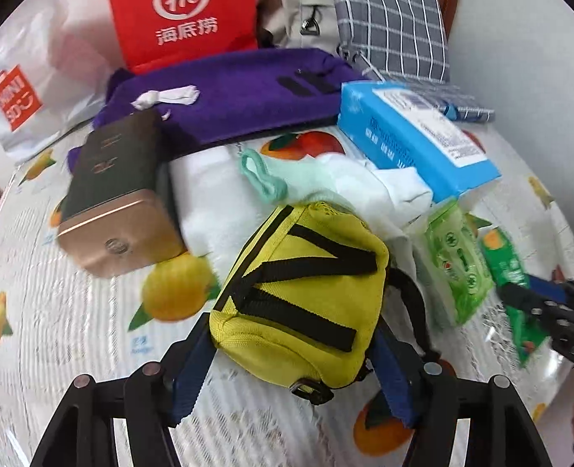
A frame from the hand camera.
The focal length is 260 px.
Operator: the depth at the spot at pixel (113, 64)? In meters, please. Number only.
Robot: 0.292
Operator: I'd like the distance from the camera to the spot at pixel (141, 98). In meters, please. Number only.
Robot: 0.279
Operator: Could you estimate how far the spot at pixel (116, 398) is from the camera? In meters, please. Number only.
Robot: 0.057
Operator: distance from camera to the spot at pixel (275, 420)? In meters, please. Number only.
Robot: 0.119
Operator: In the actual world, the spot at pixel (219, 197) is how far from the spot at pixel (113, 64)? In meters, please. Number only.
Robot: 0.389
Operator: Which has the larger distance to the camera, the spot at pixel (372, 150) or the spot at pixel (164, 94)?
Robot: spot at pixel (164, 94)
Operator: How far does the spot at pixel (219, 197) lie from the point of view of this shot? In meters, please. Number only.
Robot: 0.165
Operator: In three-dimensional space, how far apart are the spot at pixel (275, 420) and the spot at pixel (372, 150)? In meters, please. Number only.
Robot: 0.234
